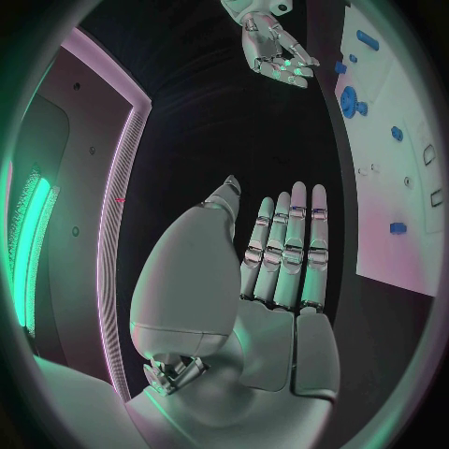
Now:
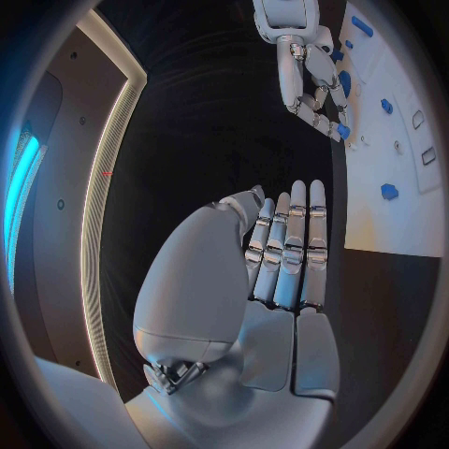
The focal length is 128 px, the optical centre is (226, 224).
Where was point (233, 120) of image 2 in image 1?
[239, 141]
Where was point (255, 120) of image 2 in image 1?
[261, 138]
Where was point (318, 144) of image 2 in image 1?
[325, 155]
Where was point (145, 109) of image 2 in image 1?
[152, 135]
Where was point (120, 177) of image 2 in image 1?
[132, 203]
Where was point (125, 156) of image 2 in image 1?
[136, 182]
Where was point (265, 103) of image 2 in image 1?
[269, 119]
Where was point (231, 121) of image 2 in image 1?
[237, 142]
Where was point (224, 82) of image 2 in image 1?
[226, 102]
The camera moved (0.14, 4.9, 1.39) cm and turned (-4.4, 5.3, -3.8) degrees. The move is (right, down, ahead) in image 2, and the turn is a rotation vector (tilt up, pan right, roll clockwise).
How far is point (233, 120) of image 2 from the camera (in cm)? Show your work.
In image 1: (239, 141)
Lens distortion: too large to triangulate
Estimated depth ≈ 70.5 cm
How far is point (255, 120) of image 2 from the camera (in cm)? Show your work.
In image 1: (261, 138)
Lens distortion: too large to triangulate
Estimated depth ≈ 67.3 cm
